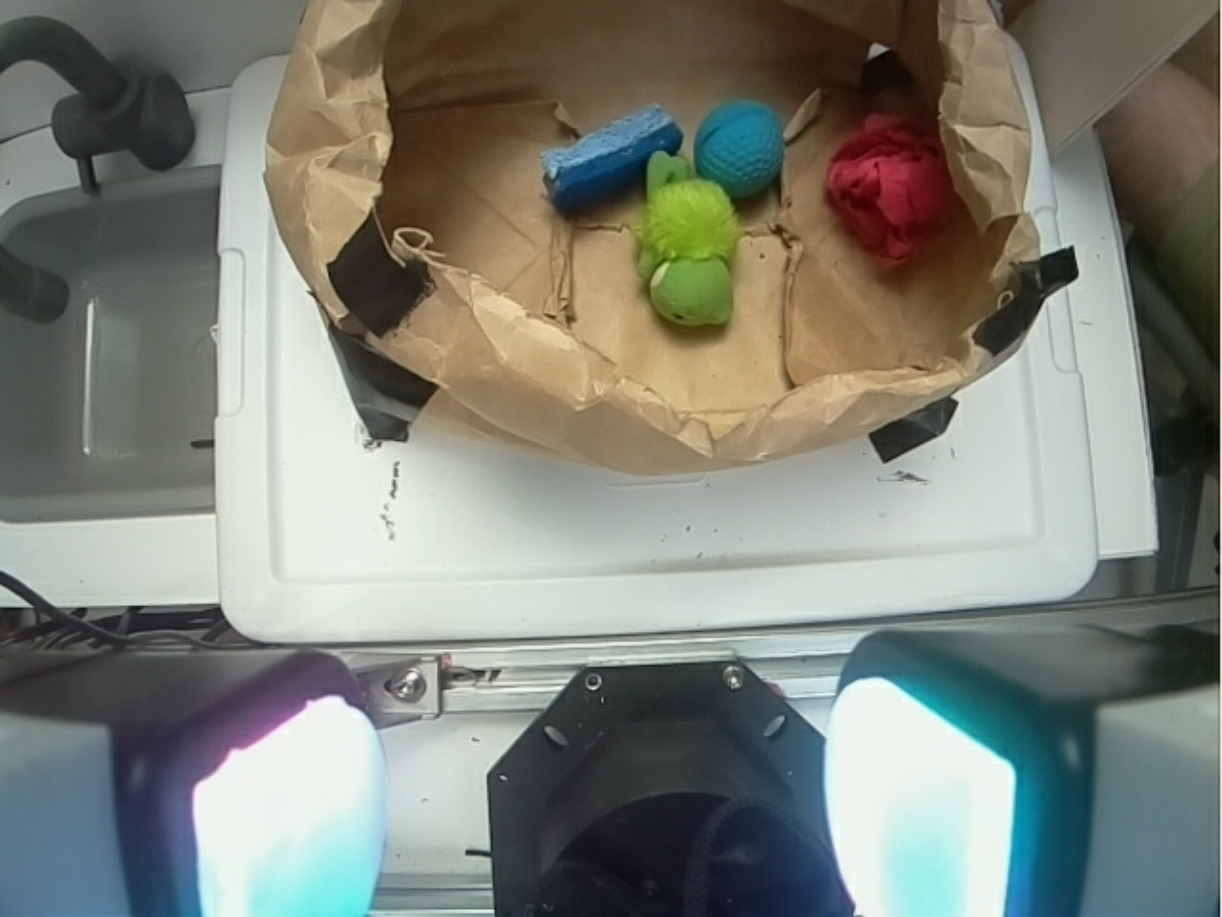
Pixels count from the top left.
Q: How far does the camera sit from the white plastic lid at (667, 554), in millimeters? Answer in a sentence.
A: The white plastic lid at (667, 554) appears at a camera distance of 285 millimeters.
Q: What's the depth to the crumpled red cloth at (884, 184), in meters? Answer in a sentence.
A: Seen from the camera, the crumpled red cloth at (884, 184) lies at a depth of 0.245 meters.
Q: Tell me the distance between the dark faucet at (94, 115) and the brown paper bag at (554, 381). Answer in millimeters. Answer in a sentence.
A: In the real scene, the dark faucet at (94, 115) and the brown paper bag at (554, 381) are separated by 307 millimeters, point to point.
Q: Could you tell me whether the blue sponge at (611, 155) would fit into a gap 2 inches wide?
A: yes
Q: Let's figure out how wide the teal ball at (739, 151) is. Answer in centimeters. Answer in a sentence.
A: The teal ball at (739, 151) measures 3.9 centimeters across.
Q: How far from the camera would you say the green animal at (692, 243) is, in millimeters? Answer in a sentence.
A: The green animal at (692, 243) appears at a camera distance of 264 millimeters.
